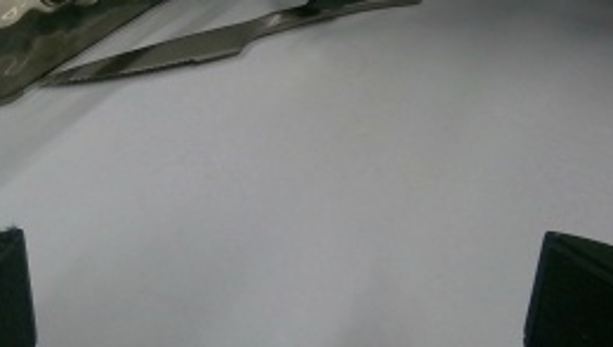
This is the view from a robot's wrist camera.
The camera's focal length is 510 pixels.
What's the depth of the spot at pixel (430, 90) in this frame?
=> About 0.270 m from the camera.
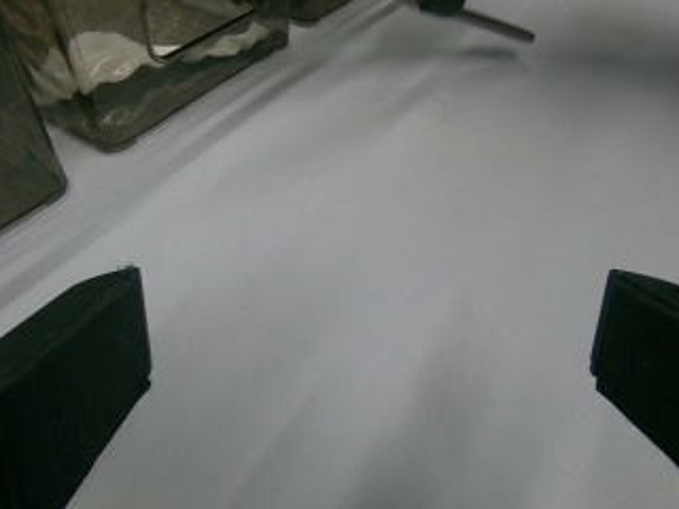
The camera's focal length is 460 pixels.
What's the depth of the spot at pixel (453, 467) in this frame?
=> About 0.139 m from the camera.
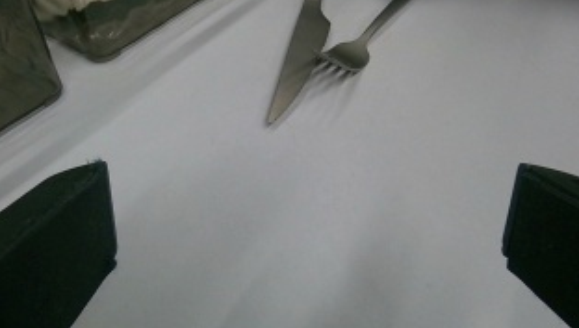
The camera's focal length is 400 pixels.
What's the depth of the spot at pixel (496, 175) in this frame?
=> About 0.195 m from the camera.
